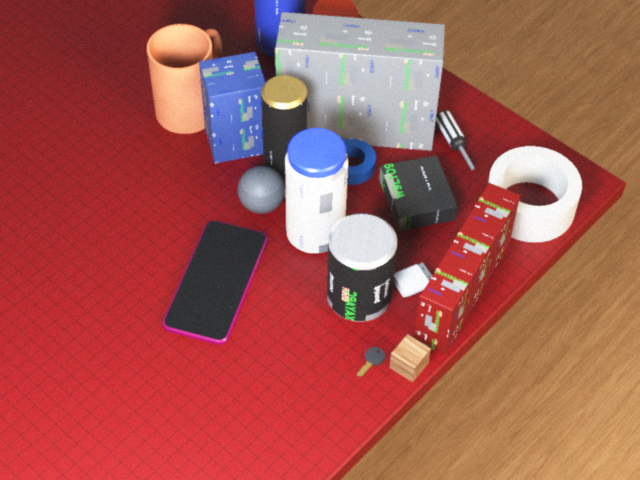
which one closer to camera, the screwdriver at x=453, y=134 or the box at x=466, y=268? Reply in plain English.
Looks like the box.
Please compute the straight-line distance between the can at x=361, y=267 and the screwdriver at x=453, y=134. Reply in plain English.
That's roughly 0.31 meters.
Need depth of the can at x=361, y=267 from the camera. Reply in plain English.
I'd say 1.32 meters.
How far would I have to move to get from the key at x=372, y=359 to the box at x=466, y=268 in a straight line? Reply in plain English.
Looks like 0.15 meters.
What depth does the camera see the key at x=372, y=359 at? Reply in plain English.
1.38 meters, roughly.
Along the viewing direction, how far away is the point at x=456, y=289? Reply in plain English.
That's 1.33 meters.
